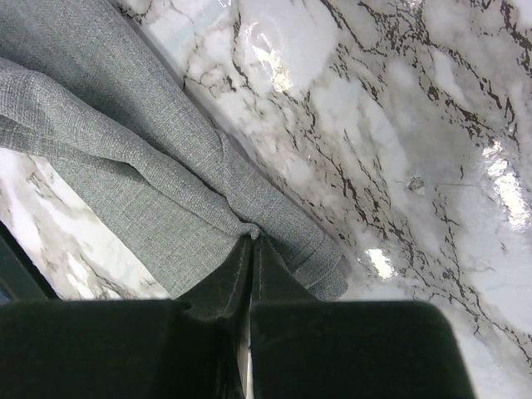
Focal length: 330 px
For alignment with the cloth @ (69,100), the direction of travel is left.
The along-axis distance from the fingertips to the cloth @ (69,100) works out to 3.4cm.
